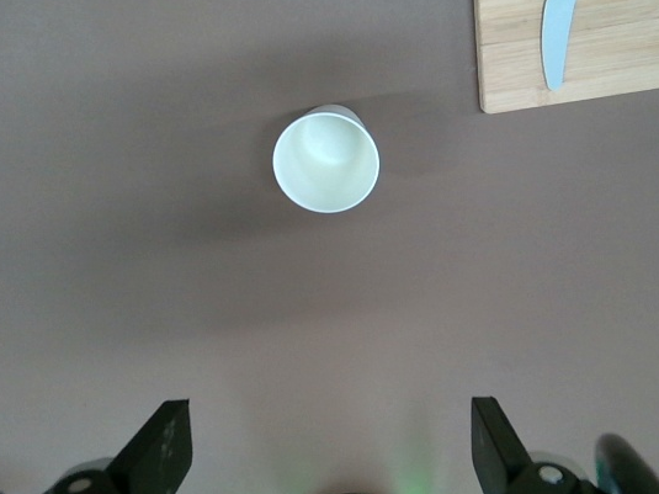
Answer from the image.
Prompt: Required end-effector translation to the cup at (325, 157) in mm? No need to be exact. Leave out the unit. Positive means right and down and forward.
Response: (-19, -95, +269)

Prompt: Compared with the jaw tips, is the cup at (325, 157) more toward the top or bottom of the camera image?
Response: top

